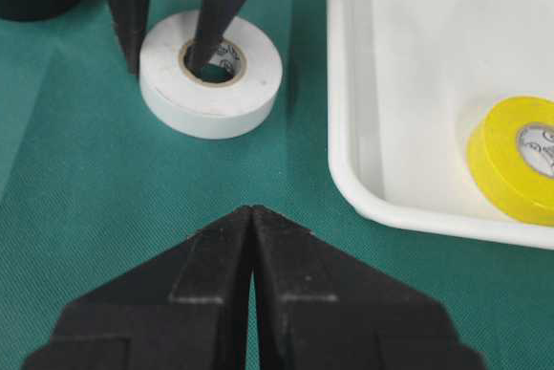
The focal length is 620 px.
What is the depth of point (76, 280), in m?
0.272
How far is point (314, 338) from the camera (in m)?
0.076
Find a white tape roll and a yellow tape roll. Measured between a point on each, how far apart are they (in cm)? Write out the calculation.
White tape roll: pixel (201, 109), depth ≈ 30.5 cm
Yellow tape roll: pixel (510, 152), depth ≈ 32.7 cm
Offset across the image ≈ 16.3 cm
Depth offset = 32.7 − 30.5 = 2.2 cm
Straight-line distance = √(offset across the image² + depth offset²) = √(16.3² + 2.2²) = 16.4 cm
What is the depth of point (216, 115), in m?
0.305
